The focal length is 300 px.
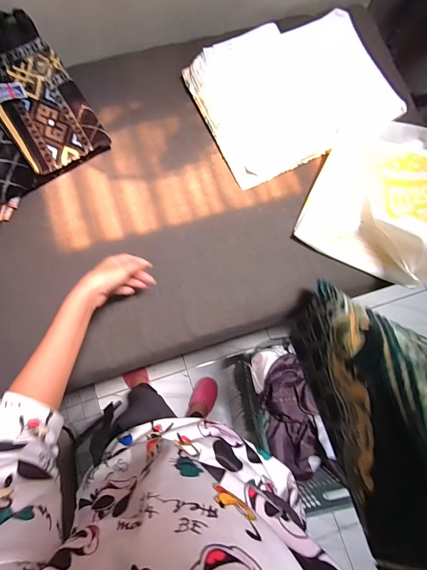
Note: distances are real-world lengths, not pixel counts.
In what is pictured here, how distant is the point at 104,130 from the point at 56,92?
120 millimetres

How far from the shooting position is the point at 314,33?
74.5 centimetres

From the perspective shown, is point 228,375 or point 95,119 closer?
point 95,119

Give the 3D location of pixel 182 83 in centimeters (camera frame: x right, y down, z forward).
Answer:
(-7.8, -46.2, 70.8)

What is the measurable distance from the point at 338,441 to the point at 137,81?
0.833m

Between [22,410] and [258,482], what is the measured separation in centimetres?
31.9

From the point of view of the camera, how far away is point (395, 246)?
24.46 inches

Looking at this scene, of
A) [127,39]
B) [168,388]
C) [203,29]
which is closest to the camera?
[127,39]

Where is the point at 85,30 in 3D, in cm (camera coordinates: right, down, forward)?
(-26.9, -52.3, 61.5)

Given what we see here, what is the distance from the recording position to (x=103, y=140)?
0.622 meters

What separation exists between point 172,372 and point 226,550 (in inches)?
45.03

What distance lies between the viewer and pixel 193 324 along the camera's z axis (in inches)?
23.81

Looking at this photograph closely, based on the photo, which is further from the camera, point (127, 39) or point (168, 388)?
point (168, 388)

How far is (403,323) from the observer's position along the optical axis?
156.3cm

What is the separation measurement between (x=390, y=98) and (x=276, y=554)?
2.895 feet

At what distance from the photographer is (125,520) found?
214 mm

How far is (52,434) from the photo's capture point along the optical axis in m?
0.329

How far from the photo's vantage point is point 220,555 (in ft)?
0.615

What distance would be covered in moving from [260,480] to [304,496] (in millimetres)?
773

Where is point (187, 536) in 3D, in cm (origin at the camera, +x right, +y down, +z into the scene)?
(-1.8, 16.4, 19.1)

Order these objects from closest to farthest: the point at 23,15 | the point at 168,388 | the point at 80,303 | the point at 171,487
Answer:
the point at 171,487
the point at 80,303
the point at 23,15
the point at 168,388

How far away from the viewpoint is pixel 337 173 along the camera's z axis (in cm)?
70.7

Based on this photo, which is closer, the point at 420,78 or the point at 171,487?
the point at 171,487
